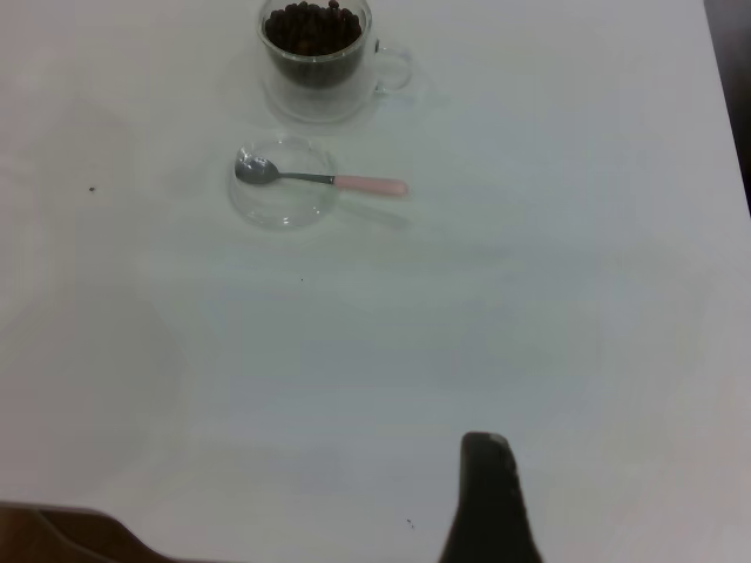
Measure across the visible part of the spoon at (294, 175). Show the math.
Actual size ≈ 12.4 cm
Endpoints: (234, 163), (388, 195)
Size in the image = √((388 - 234)² + (195 - 163)²) = 157 px
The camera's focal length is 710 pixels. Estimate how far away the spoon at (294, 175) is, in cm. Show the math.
Depth = focal length · actual size / size in the image = 710 · 12.4 / 157 = 56.1 cm
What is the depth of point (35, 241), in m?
0.54
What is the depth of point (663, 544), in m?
0.44
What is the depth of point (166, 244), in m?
0.54
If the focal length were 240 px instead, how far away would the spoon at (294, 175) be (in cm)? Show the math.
Depth = focal length · actual size / size in the image = 240 · 12.4 / 157 = 19.0 cm
